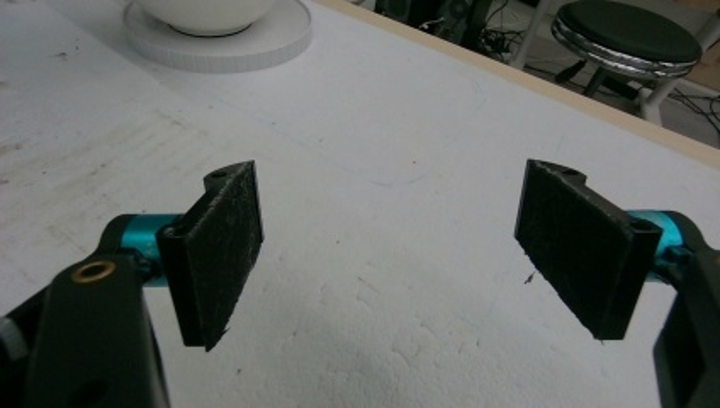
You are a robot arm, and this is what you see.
Q1. How far is pixel (617, 252) from pixel (284, 26) in millimeters?
A1. 345 mm

Q2. Distance of pixel (685, 279) from the lens in millimeters?
A2. 71 mm

Q3. what depth is pixel (374, 318) at
Give it in millimeters.
A3. 177 mm

Q4. From where this photo was taken, how far away is pixel (264, 102) in millimeters?
A4. 282 mm

Q5. How far away from the viewer does pixel (421, 192) sit in millimeters?
A5. 237 mm

